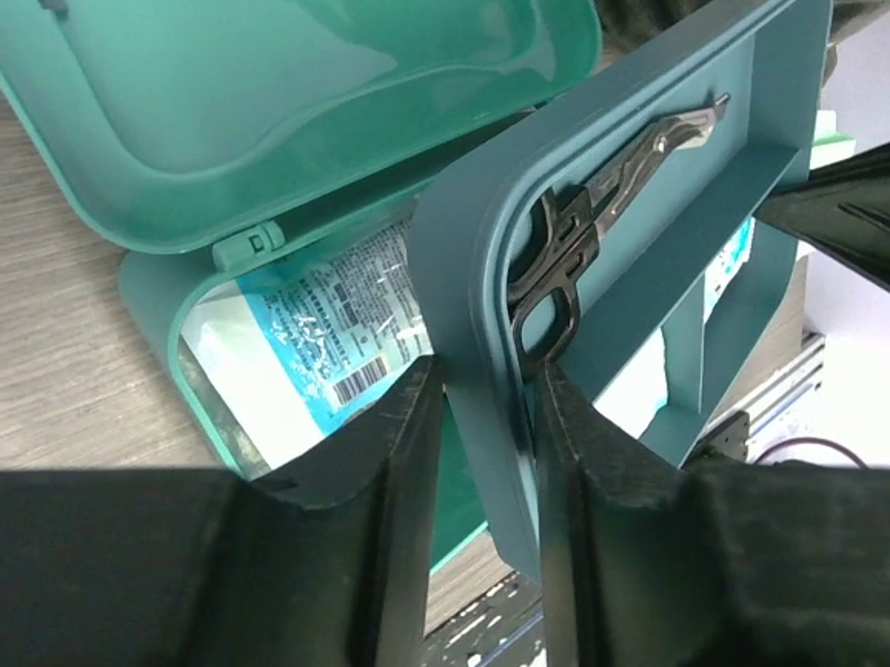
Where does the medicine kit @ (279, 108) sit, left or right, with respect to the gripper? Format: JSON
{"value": "left"}

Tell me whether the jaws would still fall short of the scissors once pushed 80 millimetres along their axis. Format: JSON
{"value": false}

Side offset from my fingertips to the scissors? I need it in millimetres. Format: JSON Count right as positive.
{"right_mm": 23}

